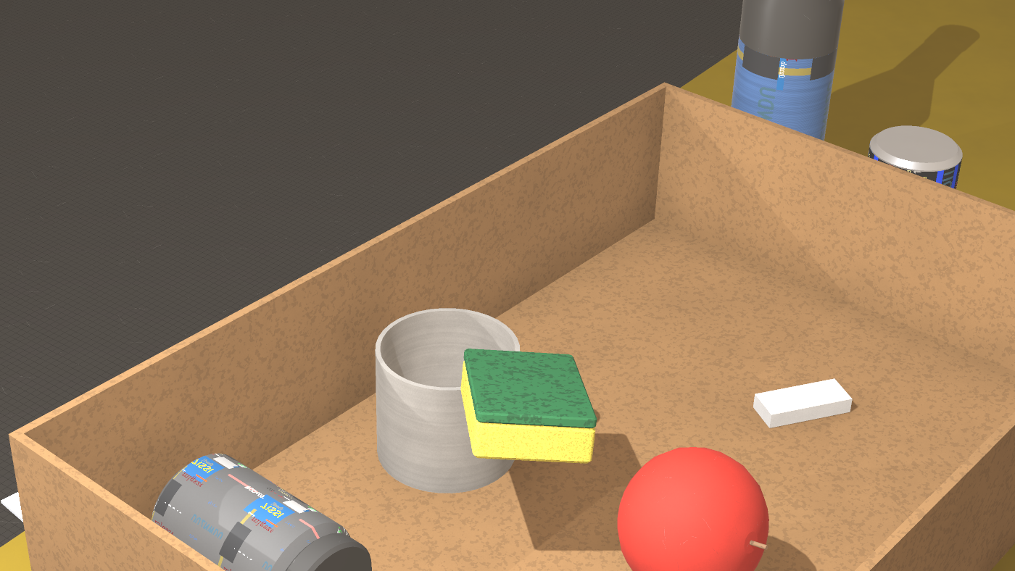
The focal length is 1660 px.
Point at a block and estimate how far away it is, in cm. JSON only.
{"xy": [802, 403], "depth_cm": 110.7}
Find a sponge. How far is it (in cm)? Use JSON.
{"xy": [527, 406], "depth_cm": 90.8}
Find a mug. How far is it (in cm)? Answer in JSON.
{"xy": [433, 414], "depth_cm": 100.5}
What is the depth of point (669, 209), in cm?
132.0
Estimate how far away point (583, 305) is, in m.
1.224
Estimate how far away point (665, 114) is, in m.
1.284
